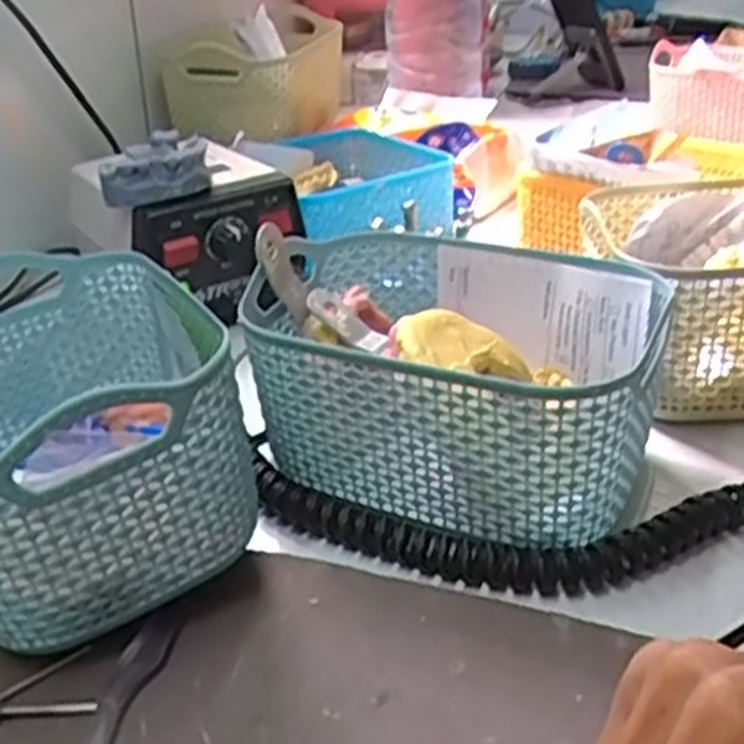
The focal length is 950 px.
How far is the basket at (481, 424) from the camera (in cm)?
41.3
